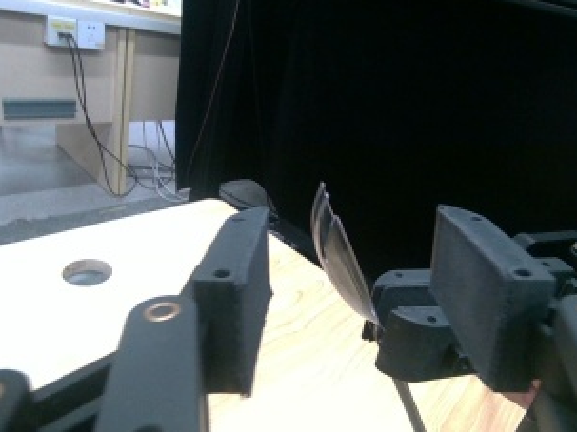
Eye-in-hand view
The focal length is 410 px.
> Please report the distance between the lens and the spot at pixel [267, 21].
(A) 142.3 centimetres
(B) 69.8 centimetres
(C) 99.6 centimetres
(A)
> How much more distant than the spot at pixel [515, 157] is the spot at pixel [353, 10]?
(A) 44.8 centimetres
(B) 25.2 centimetres
(C) 14.2 centimetres
(B)
> Please tell me the depth of the spot at pixel [480, 349] as seen from the camera.
(A) 4.0 centimetres
(B) 16.3 centimetres
(C) 32.9 centimetres
(D) 8.1 centimetres
(D)
> Does the spot at pixel [560, 244] appear closer to the camera than the spot at pixel [204, 191] in this picture?
(A) No
(B) Yes
(B)
> Let me know the depth of the spot at pixel [122, 250].
(A) 51.3 centimetres
(B) 30.1 centimetres
(A)
> I'm wondering how far the spot at pixel [515, 157] is from the spot at pixel [480, 349].
(A) 53.7 centimetres
(B) 109.8 centimetres
(C) 12.9 centimetres
(D) 26.3 centimetres
(B)
